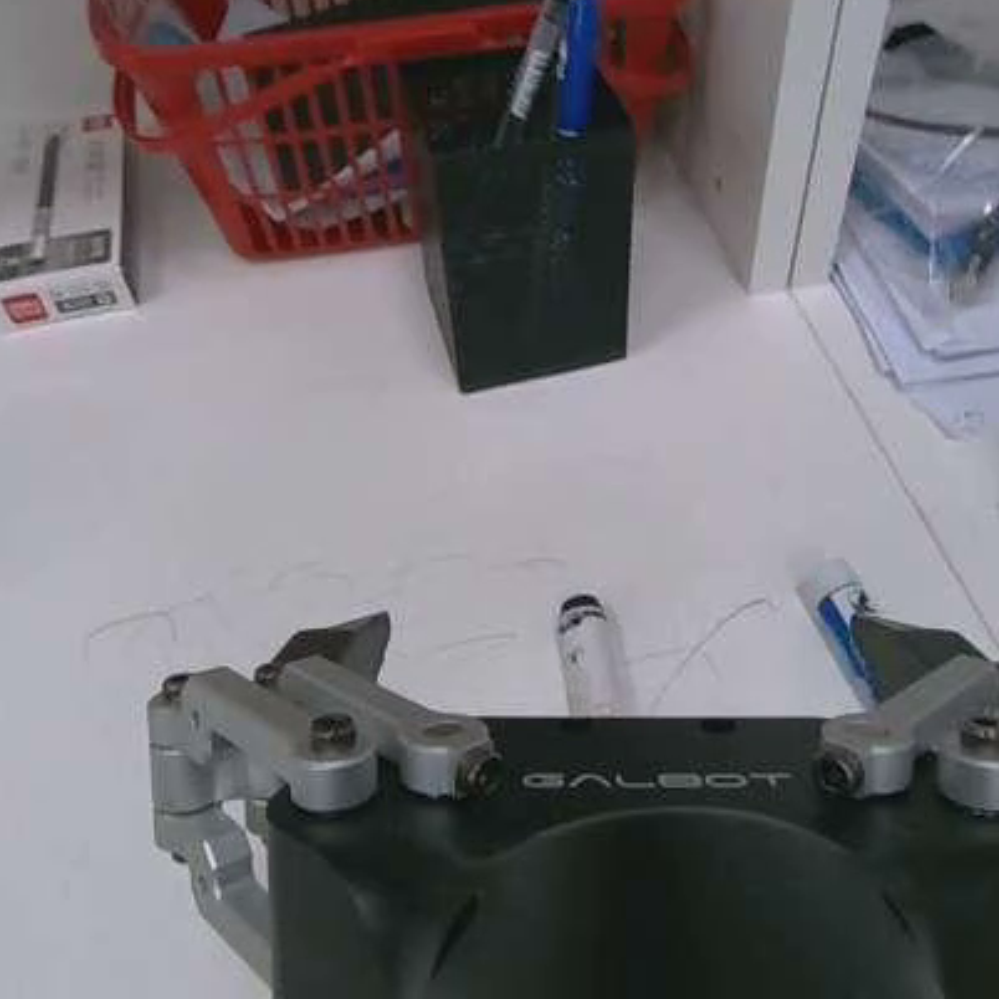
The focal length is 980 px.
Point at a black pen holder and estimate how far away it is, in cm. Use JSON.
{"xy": [523, 217], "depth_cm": 34.5}
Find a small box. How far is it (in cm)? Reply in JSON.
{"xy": [58, 252], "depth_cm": 42.6}
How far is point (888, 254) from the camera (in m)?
0.42
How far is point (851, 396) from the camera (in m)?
0.39
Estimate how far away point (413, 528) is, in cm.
35.0
